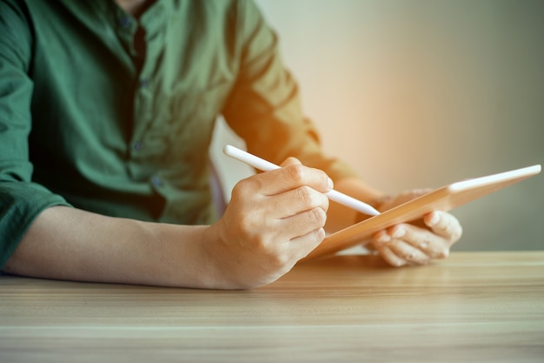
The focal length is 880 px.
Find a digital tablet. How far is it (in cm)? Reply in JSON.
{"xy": [421, 208], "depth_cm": 81.3}
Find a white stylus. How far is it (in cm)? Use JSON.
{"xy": [273, 166], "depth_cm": 77.8}
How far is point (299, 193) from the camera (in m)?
0.759
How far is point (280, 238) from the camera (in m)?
0.760
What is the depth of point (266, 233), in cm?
75.6
